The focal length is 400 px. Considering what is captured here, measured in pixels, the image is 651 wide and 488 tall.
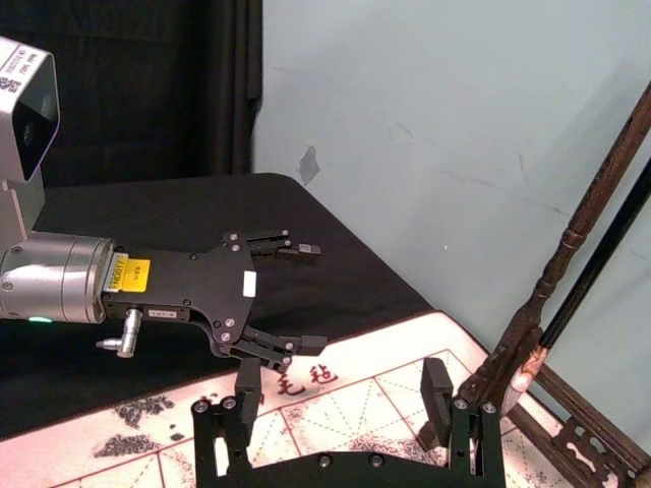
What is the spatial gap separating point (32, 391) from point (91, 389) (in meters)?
0.045

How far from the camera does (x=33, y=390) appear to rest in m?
0.327

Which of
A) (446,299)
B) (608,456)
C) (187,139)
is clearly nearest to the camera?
(608,456)

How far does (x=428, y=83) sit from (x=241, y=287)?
0.359m

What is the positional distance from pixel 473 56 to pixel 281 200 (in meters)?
0.361

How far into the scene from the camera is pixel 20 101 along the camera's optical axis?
0.156m

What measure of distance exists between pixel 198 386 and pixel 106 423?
7.4cm

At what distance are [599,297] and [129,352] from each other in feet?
1.218

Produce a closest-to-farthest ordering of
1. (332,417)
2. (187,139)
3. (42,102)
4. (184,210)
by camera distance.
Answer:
(42,102)
(332,417)
(184,210)
(187,139)

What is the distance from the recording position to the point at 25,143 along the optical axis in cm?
16.7

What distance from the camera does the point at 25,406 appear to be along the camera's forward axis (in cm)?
31.6

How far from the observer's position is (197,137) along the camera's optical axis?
96.9 cm

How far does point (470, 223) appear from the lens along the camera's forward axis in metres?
0.456

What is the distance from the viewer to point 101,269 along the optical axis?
10.23 inches

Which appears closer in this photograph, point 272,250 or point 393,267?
point 272,250

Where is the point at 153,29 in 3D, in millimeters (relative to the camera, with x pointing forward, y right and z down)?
(830, -355, -448)

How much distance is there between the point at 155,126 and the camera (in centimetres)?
92.7

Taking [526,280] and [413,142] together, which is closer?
[526,280]

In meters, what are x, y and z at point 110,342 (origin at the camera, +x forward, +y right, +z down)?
(0.250, -0.134, 0.062)

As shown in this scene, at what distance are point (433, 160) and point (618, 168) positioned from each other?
0.272 metres

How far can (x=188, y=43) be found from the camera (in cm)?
88.3

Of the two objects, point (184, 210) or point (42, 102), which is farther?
point (184, 210)

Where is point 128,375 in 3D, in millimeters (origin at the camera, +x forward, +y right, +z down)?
(350, -171, 116)
